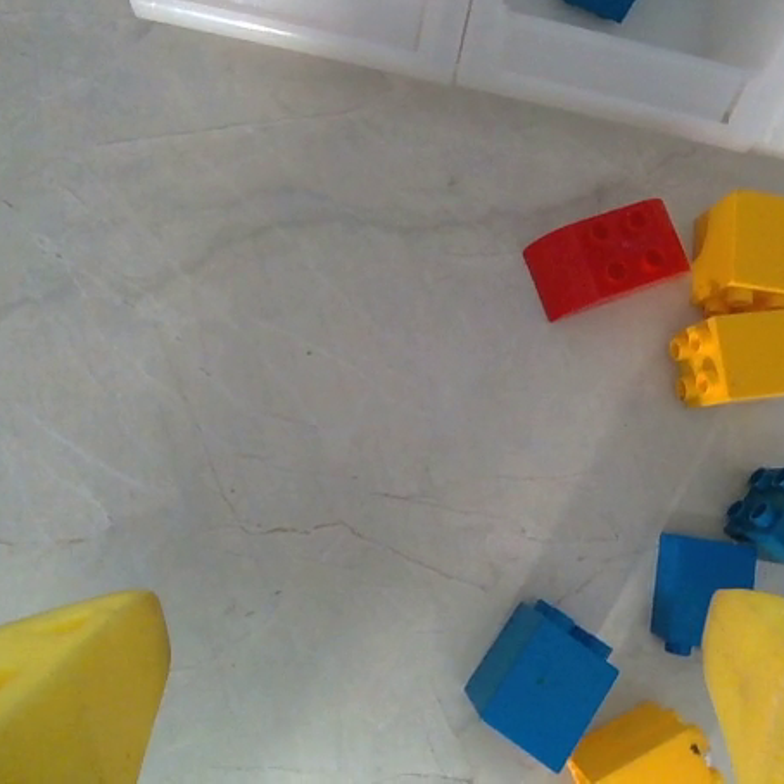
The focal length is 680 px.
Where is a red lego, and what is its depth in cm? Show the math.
Pixel: (606, 258)
Edges: (534, 283), (673, 231)
Apparent span = √((673 − 534)² + (283 − 231)²) = 148 px
True span ≈ 5.8 cm
Depth = focal length × true span ÷ apparent span = 680 × 5.8 ÷ 148 = 26.6 cm
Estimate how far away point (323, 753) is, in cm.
23.8
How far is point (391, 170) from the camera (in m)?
0.276
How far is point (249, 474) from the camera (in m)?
0.250
